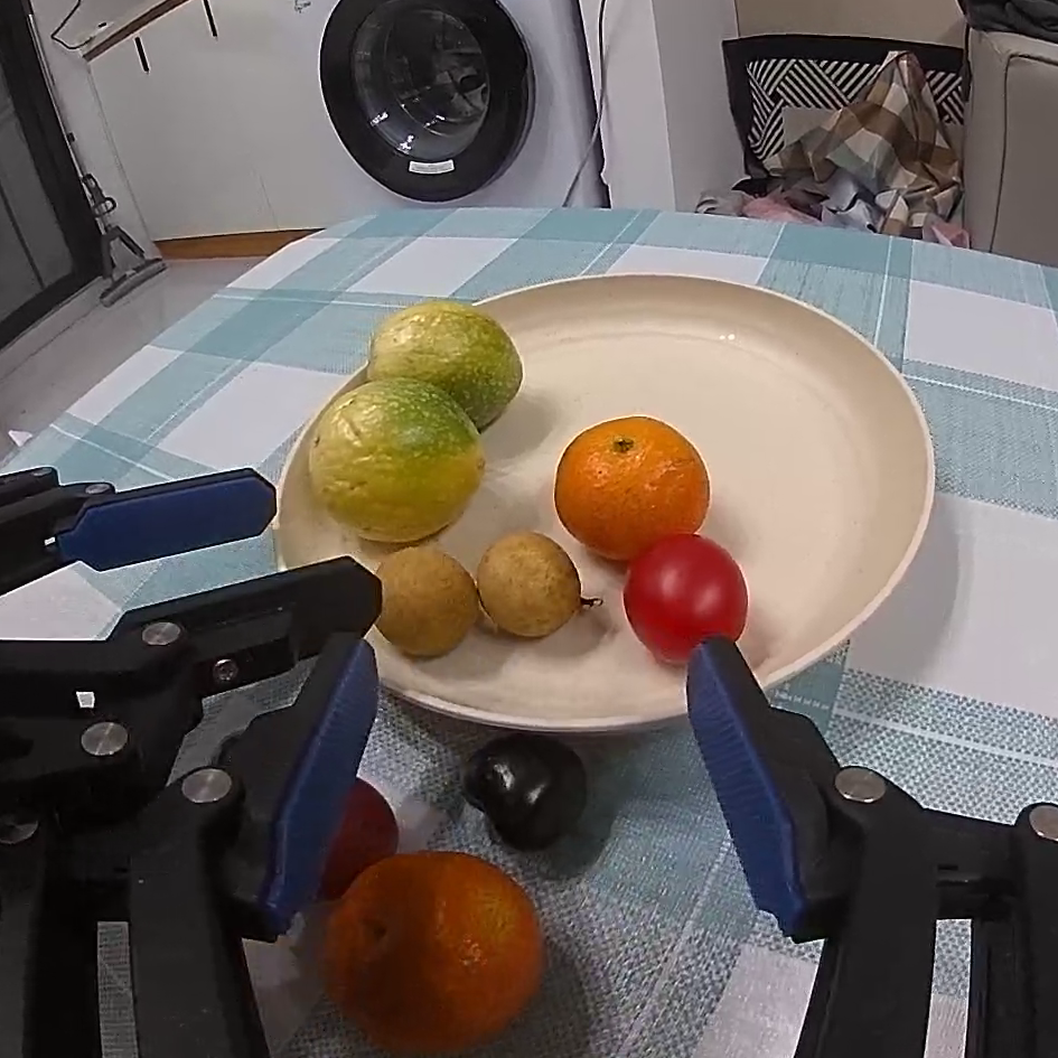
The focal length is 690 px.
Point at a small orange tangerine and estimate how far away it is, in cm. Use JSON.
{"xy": [632, 486], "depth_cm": 16.7}
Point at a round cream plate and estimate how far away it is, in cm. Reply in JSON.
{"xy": [825, 383], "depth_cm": 21.6}
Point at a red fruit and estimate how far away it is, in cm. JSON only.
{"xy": [363, 836], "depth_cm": 12.1}
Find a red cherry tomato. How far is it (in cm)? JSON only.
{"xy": [685, 596], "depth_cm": 14.6}
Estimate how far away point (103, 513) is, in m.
0.145
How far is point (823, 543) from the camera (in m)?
0.178
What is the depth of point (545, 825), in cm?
12.6
